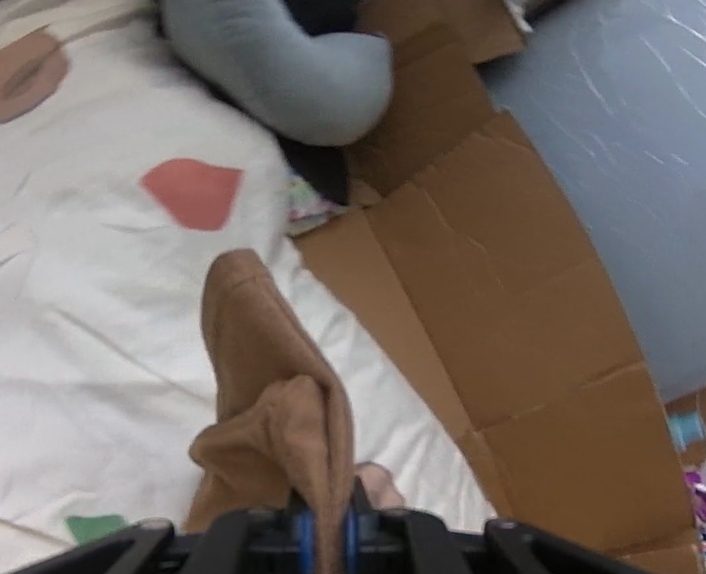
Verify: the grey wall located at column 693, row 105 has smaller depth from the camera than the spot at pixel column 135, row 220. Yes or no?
No
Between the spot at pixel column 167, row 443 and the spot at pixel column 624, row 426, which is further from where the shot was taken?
spot at pixel column 624, row 426
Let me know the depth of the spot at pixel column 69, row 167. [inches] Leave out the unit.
10.8
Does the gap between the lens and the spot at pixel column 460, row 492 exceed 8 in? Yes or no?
Yes
